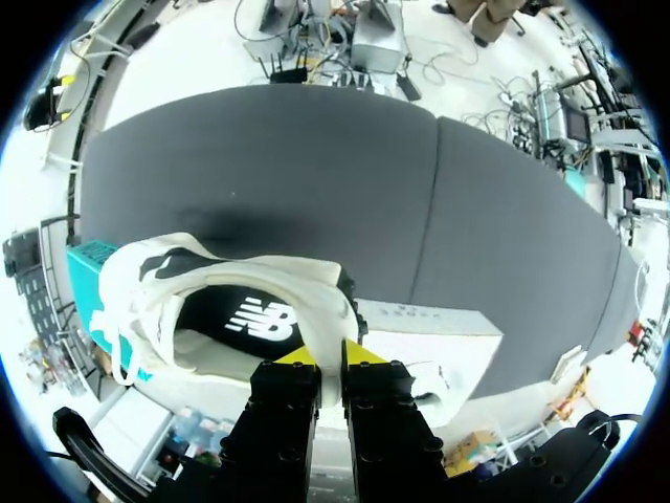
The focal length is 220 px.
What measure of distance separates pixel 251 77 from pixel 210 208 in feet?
3.424

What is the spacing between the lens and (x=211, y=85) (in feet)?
3.057

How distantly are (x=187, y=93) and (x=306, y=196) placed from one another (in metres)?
1.515

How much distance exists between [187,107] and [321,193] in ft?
1.288

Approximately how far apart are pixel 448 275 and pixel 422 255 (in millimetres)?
73

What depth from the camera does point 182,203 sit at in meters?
0.388

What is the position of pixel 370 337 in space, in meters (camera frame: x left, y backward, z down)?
(-0.056, -0.320, 0.123)

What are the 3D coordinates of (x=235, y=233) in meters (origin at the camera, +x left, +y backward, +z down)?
(0.191, -0.397, -0.047)

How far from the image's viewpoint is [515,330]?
0.421 m

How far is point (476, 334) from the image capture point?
31.8 centimetres

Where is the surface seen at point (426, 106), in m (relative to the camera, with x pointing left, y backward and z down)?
(-0.521, -0.950, -0.846)

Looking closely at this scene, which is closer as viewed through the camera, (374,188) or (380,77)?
(374,188)

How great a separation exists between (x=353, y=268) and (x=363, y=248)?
4.1 cm

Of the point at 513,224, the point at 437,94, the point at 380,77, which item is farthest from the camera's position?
the point at 437,94

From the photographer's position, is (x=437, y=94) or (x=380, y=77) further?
(x=437, y=94)

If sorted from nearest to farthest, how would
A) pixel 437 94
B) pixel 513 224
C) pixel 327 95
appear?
pixel 327 95, pixel 513 224, pixel 437 94

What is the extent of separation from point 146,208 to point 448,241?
0.693m

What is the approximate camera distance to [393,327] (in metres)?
0.328

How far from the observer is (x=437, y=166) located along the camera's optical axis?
1.152 feet

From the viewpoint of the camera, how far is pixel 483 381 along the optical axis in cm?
46.2

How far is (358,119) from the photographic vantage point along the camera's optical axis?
340 mm

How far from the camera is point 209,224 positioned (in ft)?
1.298
